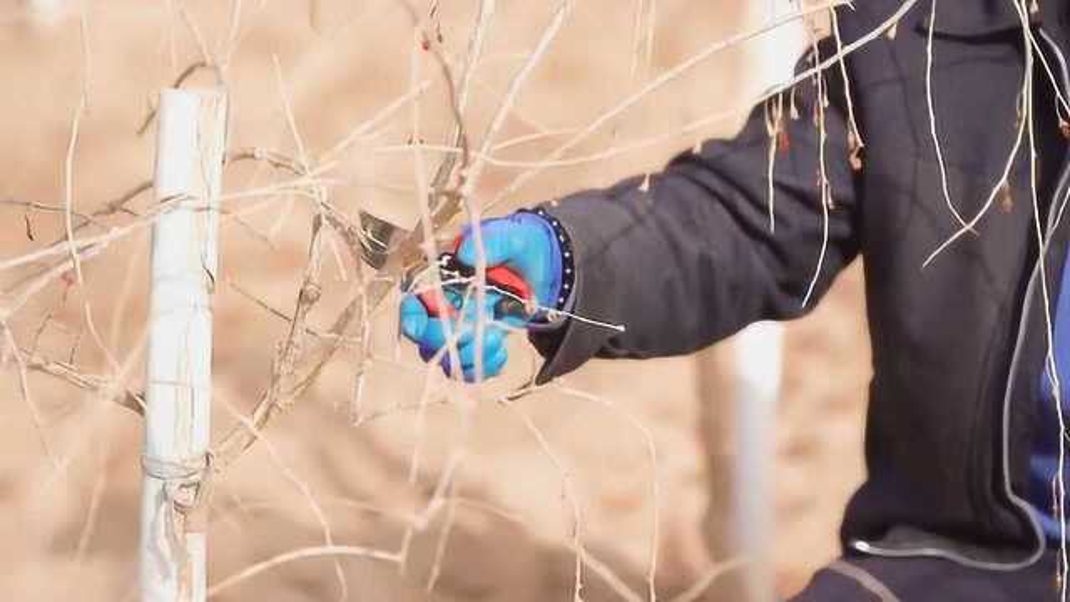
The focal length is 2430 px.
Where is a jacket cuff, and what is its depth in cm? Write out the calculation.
Location: (582, 298)
Edges: (569, 372), (591, 191)
Span in the image = √((591 − 569)² + (372 − 191)²) = 182 px
Physical span ≈ 14.4 cm
Depth = focal length × physical span ÷ span in the image = 2430 × 14.4 ÷ 182 = 192.3 cm
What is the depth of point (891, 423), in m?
2.064
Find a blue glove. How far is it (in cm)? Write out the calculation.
Location: (499, 249)
Edges: (430, 360), (549, 224)
Span in the image = √((549 − 430)² + (360 − 224)²) = 181 px
Physical span ≈ 14.0 cm
Depth = focal length × physical span ÷ span in the image = 2430 × 14.0 ÷ 181 = 188.0 cm
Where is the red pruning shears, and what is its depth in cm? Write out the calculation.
Location: (495, 283)
Edges: (418, 293), (534, 298)
Span in the image = √((534 − 418)² + (298 − 293)²) = 116 px
Physical span ≈ 8.9 cm
Depth = focal length × physical span ÷ span in the image = 2430 × 8.9 ÷ 116 = 186.4 cm
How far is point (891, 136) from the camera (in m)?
2.021
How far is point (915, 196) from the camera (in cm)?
200.9
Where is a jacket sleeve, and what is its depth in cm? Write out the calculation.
Location: (708, 239)
Edges: (537, 346), (848, 153)
Span in the image = √((848 − 537)² + (346 − 153)²) = 366 px
Physical span ≈ 31.0 cm
Depth = focal length × physical span ÷ span in the image = 2430 × 31.0 ÷ 366 = 205.8 cm
